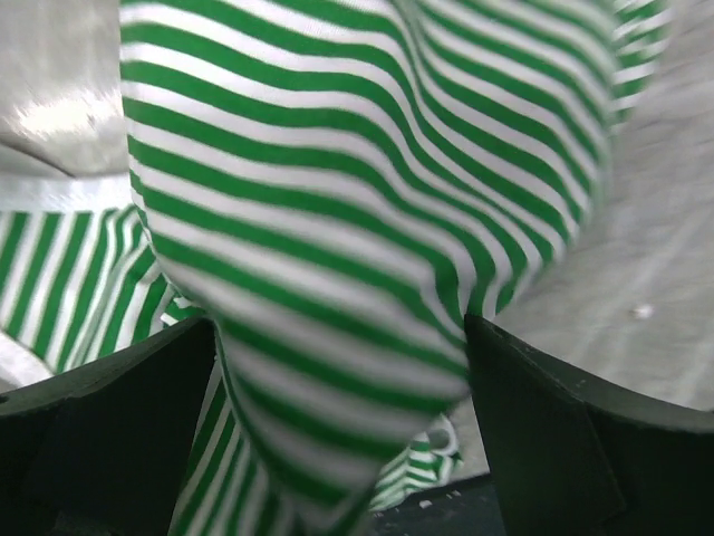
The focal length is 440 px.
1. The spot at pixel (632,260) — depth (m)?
Roughly 0.208 m.
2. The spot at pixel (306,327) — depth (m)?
Roughly 0.118 m.
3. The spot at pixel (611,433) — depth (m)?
Roughly 0.061 m.
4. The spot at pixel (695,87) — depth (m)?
Roughly 0.188 m.
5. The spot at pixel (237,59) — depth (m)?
Roughly 0.126 m.
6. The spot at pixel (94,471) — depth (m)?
Roughly 0.079 m.
